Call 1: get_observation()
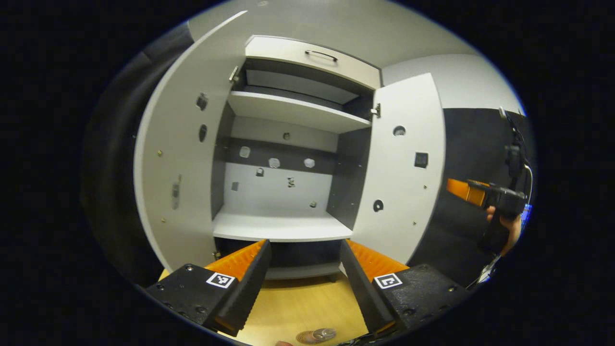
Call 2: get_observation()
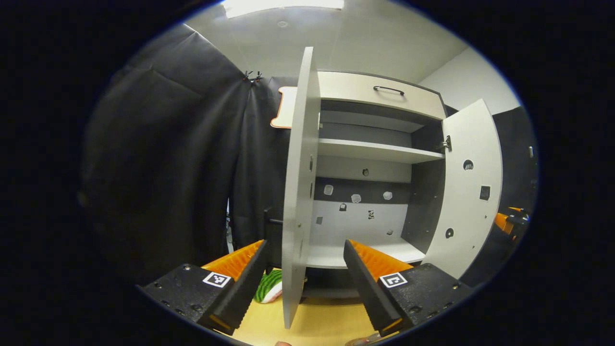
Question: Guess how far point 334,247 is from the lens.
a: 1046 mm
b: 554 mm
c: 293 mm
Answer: b

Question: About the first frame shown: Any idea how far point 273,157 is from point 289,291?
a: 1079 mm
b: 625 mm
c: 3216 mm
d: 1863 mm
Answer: b

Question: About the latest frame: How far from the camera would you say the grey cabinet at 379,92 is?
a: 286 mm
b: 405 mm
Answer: b

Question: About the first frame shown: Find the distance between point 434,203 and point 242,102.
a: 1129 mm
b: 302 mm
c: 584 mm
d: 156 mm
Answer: c

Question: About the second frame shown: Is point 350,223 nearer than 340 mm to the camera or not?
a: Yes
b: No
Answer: b

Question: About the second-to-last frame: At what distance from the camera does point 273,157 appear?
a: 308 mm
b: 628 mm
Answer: b

